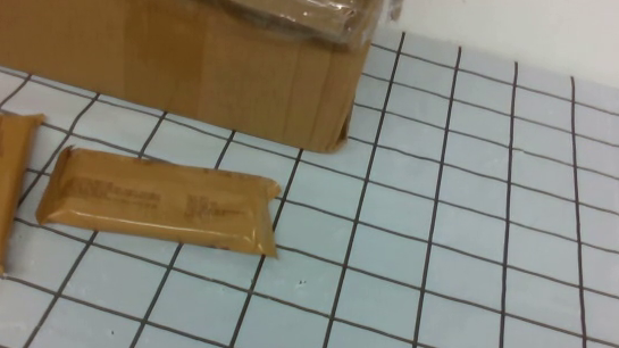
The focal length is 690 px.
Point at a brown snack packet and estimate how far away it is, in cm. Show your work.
Location: (102, 192)
Edges: (49, 184), (269, 215)
Apparent span = √((269 − 49)² + (215 − 184)²) = 222 px
True span ≈ 12.8 cm
Depth = focal length × true span ÷ apparent span = 690 × 12.8 ÷ 222 = 39.8 cm
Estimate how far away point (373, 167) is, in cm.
46.9
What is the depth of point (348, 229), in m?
0.430
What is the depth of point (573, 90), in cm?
55.9
